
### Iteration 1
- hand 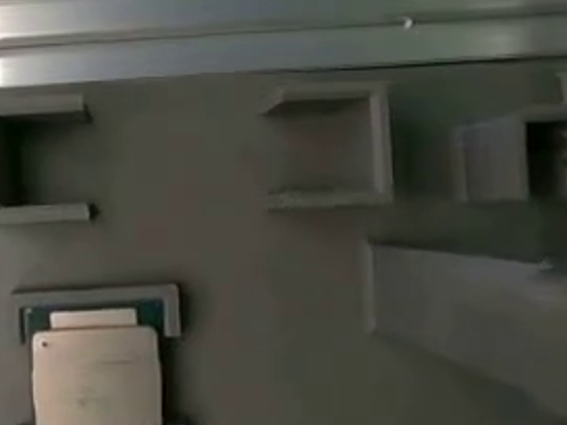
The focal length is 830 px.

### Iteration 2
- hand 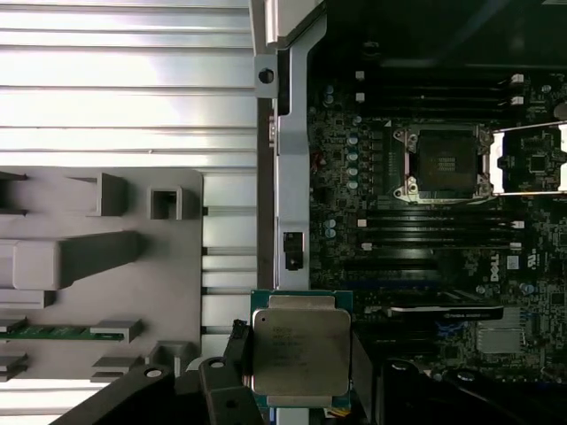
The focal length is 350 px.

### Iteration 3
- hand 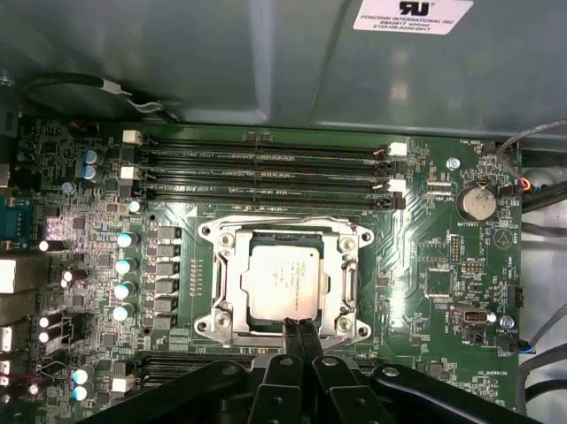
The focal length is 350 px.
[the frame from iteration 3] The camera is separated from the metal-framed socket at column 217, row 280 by 204 mm.
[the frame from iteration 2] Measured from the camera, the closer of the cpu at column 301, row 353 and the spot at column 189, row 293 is the cpu at column 301, row 353.
